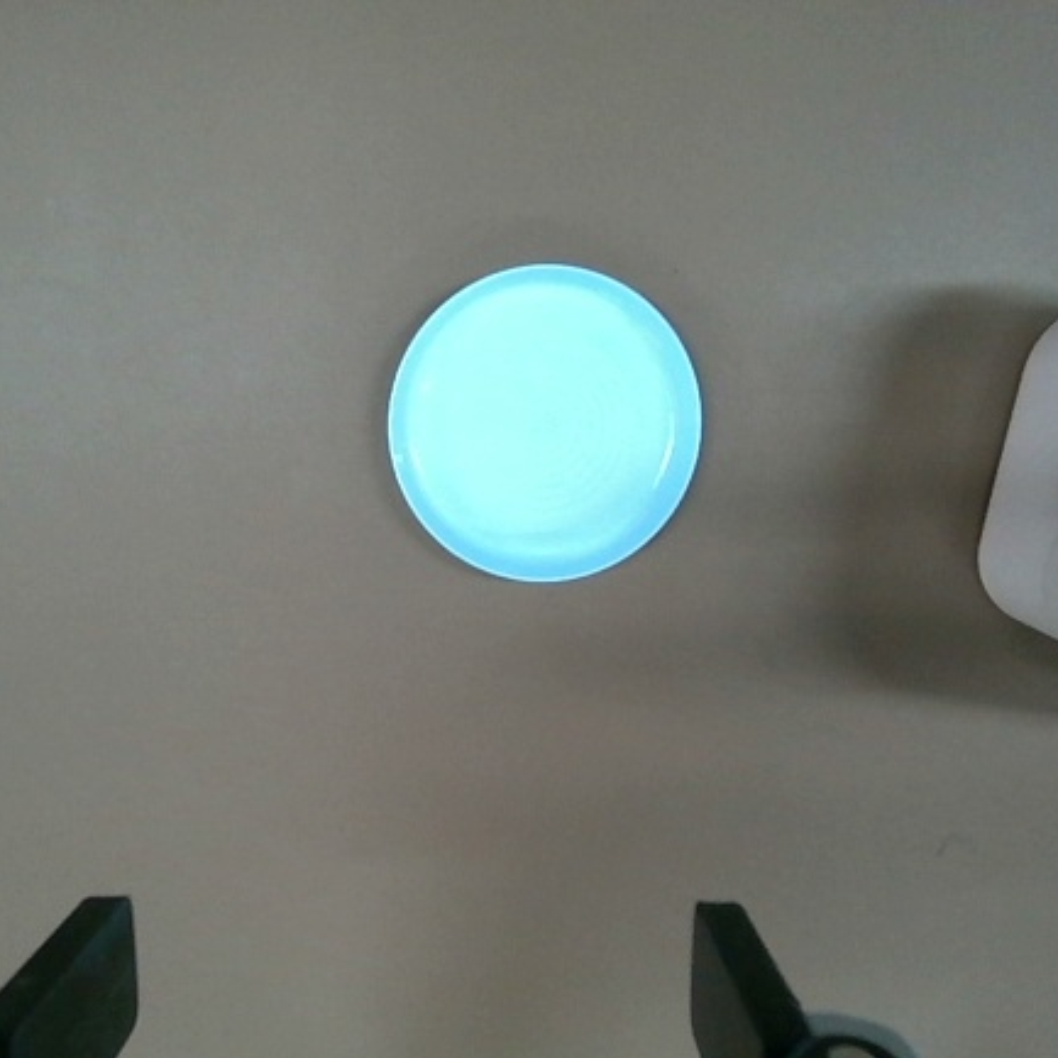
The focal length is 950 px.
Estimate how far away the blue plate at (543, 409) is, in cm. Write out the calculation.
Physical size ~ 18.6 cm
Edges: (544, 265), (544, 580)
Apparent size = 580 - 265 = 315 px
Depth = focal length * physical size / apparent size = 950 * 18.6 / 315 = 56.1 cm
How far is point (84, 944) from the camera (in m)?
0.133
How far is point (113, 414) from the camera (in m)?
0.575
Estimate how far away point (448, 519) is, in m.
0.583
